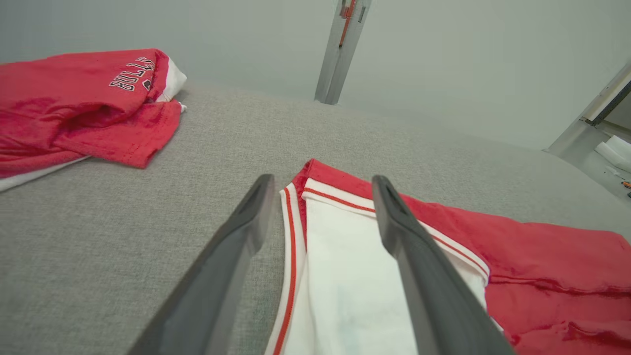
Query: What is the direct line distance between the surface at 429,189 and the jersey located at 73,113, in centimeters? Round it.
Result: approx. 35 cm
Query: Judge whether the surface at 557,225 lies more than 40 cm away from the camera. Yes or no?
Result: no
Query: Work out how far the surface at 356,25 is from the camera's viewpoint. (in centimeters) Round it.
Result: approx. 61 cm
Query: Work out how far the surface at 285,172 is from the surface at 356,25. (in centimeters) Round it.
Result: approx. 54 cm
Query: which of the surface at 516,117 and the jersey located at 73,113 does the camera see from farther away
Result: the surface at 516,117
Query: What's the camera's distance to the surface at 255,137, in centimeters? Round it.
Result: approx. 27 cm
